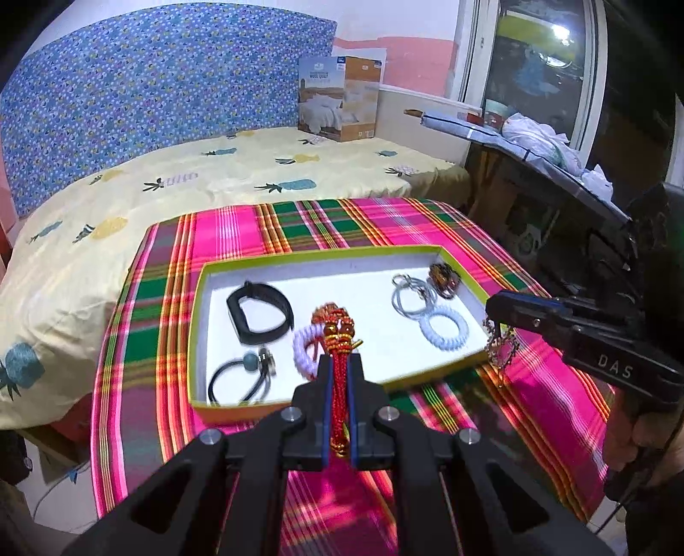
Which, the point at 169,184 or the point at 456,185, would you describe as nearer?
the point at 169,184

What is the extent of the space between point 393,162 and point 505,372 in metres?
1.046

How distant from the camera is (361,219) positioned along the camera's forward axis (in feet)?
1.324

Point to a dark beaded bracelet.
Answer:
[445,278]

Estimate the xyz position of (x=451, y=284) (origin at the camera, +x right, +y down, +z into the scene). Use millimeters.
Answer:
(131, -10, 284)

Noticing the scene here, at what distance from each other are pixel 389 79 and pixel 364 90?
0.242 metres

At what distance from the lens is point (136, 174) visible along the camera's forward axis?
0.723m

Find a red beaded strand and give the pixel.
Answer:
(339, 385)

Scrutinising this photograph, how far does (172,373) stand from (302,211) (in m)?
0.305

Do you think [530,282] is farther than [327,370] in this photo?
Yes

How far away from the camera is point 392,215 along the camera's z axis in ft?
1.409

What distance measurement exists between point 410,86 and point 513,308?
62.13 inches

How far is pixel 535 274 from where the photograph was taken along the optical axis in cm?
64.2

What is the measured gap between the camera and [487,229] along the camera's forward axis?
1142mm

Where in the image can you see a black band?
(259, 319)

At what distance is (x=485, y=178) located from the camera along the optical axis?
0.841 meters

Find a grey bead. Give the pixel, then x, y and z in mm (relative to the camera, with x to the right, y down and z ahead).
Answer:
[251,361], at (-66, 51, 187)

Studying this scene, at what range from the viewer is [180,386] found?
0.171 m

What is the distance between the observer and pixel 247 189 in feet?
2.101

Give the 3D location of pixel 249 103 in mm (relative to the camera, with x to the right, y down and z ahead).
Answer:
(-490, -1042, 1105)

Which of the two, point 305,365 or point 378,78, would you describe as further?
point 378,78

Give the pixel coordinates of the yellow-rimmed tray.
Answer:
(462, 364)

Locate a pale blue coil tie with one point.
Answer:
(445, 327)
